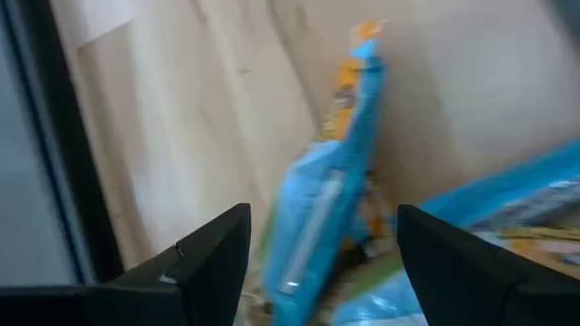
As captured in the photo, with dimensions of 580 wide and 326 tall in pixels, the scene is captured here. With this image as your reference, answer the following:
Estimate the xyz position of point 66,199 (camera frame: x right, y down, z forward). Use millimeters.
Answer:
(-121, 20, 175)

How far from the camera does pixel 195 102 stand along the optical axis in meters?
0.166

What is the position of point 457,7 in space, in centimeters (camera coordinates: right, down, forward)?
(6.6, -6.1, 12.5)

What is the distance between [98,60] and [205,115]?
7.7cm

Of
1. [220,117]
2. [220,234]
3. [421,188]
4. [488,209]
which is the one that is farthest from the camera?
[220,117]

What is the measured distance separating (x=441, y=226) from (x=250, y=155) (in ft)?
0.316

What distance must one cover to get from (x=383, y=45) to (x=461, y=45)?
0.030 meters

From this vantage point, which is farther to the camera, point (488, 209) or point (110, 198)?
point (110, 198)

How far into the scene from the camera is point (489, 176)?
0.126 m

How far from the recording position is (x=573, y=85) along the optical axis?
0.114 metres

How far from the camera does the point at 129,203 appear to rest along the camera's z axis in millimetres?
184

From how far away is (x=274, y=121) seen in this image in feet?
0.502

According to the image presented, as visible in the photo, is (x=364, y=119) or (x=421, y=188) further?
(x=421, y=188)

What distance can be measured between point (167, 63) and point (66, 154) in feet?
0.248

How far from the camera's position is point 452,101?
0.419 ft

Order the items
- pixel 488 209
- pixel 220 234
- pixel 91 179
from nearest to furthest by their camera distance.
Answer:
pixel 220 234, pixel 488 209, pixel 91 179

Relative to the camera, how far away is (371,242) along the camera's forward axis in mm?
126

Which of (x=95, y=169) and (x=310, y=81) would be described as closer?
(x=310, y=81)

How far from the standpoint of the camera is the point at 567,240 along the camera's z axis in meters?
0.096

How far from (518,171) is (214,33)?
14.3cm

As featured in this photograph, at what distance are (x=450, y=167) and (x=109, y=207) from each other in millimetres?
182

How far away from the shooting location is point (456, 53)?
0.126m

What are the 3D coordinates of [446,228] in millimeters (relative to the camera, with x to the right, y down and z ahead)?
(41, 17, 84)
